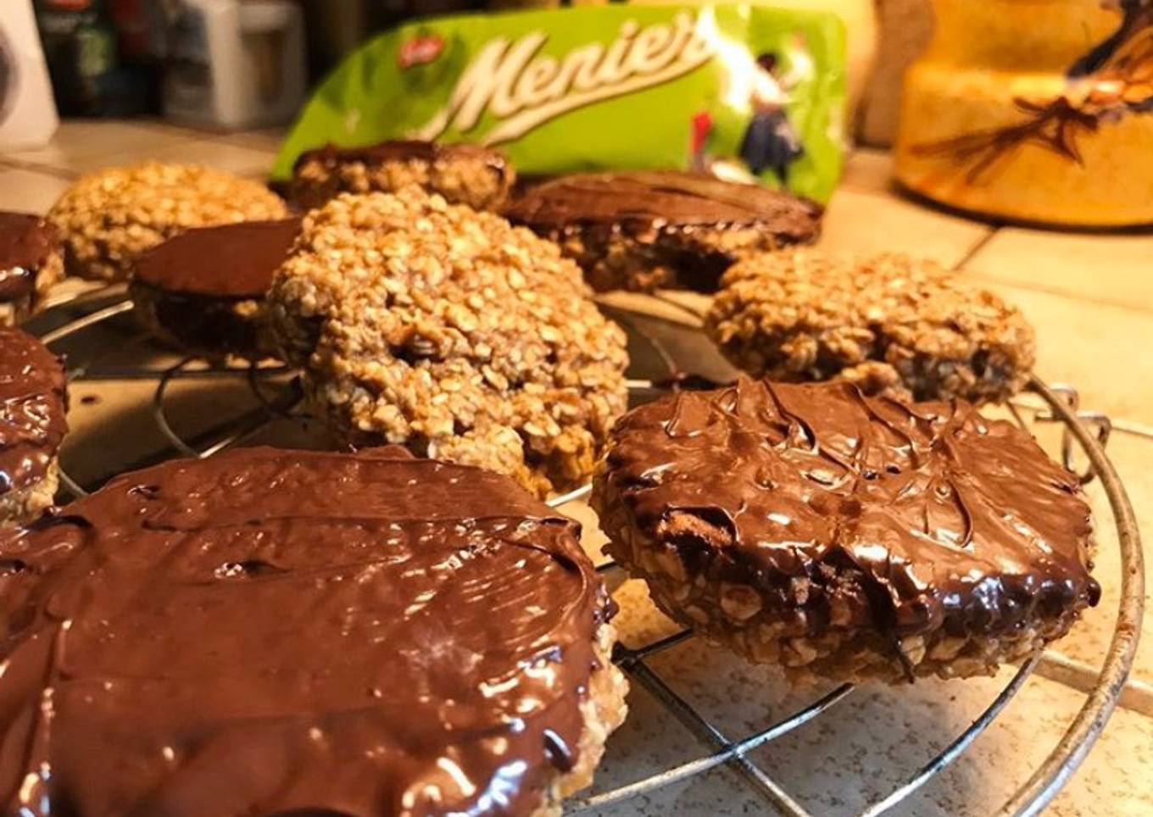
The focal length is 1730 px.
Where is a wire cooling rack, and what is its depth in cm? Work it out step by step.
Pixel: (633, 660)
Edges: (44, 338), (1150, 701)
Apparent size = sqrt((1150 - 44)^2 + (701 - 338)^2) = 1164 px
Real size: about 21.1 cm
Distance = focal length * real size / apparent size = 1730 * 21.1 / 1164 = 31.4 cm
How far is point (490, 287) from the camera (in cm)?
33.6
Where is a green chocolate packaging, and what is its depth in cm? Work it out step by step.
Pixel: (601, 92)
Edges: (320, 88), (841, 92)
Apparent size = sqrt((841 - 320)^2 + (92 - 88)^2) = 521 px
Real size: about 15.4 cm
Distance = focal length * real size / apparent size = 1730 * 15.4 / 521 = 51.1 cm
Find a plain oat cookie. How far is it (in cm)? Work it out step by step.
Pixel: (448, 336)
Edges: (290, 256), (611, 422)
Apparent size = sqrt((611 - 290)^2 + (422 - 256)^2) = 361 px
Real size: about 6.8 cm
Distance = focal length * real size / apparent size = 1730 * 6.8 / 361 = 32.6 cm
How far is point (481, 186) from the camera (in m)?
0.437
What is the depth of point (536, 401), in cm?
32.6
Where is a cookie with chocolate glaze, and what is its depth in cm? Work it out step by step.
Pixel: (848, 530)
Edges: (595, 486), (1089, 575)
Apparent size = sqrt((1089 - 595)^2 + (575 - 486)^2) = 502 px
Real size: about 8.1 cm
Distance = focal length * real size / apparent size = 1730 * 8.1 / 502 = 27.9 cm
